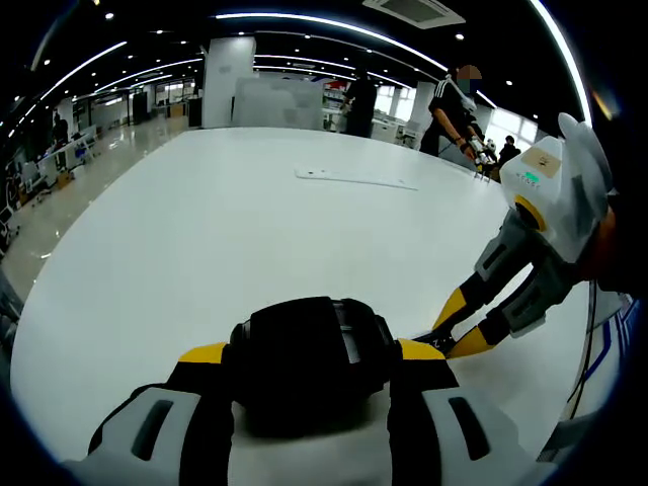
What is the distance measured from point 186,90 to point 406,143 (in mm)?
5537

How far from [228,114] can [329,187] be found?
15.514ft

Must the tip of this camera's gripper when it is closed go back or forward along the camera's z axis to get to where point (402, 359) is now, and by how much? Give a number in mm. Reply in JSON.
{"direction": "back", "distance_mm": 34}

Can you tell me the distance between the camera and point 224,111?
143.63 inches

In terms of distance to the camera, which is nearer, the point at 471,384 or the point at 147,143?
the point at 471,384

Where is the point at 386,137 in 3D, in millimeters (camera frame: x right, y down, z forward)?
(1090, -1735, 3006)

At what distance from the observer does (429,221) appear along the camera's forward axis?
1.175ft

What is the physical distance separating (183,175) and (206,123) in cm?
467.2

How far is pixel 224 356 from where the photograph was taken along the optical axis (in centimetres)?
8.1

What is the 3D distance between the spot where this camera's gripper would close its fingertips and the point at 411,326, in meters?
0.110

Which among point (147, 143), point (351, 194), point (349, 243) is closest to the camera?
point (349, 243)

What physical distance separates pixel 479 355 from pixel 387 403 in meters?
0.122

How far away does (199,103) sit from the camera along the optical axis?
3427 millimetres

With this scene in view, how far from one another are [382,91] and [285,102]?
227.90 inches

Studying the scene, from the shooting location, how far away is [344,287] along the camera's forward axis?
8.23 inches

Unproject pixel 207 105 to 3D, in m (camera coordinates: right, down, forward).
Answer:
(-2.374, -2.983, 3.412)

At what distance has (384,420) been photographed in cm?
11.3

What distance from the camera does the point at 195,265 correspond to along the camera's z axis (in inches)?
7.77

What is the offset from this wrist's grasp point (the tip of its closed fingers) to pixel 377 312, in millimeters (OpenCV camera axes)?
(52, 5, 75)

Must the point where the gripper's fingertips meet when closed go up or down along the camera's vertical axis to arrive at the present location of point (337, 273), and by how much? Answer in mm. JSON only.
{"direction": "up", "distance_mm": 29}

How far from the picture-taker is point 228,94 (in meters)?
3.429

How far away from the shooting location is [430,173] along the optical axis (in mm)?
667

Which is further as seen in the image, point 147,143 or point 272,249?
point 147,143

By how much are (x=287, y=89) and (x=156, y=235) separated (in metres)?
0.940

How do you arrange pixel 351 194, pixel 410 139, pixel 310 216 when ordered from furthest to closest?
pixel 410 139 → pixel 351 194 → pixel 310 216

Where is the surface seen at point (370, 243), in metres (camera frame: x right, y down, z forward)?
(0.067, -0.003, 0.272)

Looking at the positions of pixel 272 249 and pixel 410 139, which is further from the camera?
pixel 410 139
